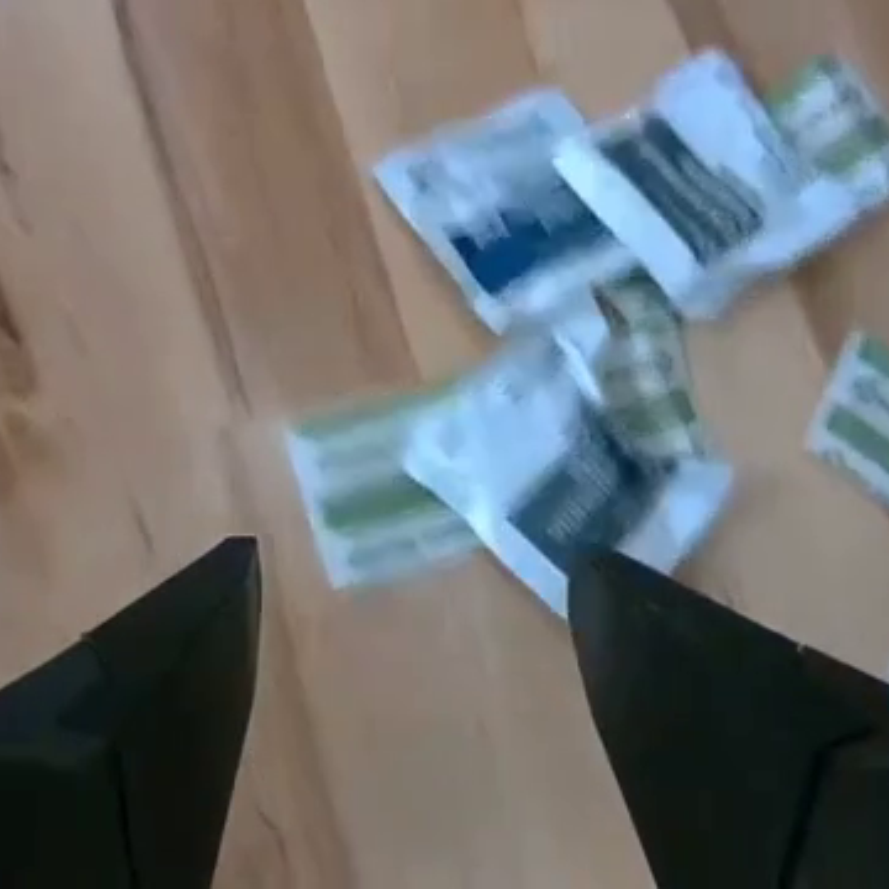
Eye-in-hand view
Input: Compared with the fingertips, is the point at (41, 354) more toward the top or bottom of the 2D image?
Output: top
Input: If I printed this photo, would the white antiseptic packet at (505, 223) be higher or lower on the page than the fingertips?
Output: higher
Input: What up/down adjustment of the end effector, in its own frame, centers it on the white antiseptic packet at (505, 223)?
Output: up: 4.3cm
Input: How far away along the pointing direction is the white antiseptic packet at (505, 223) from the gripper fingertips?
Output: about 8.0cm
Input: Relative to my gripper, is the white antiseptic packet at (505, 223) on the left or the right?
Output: right
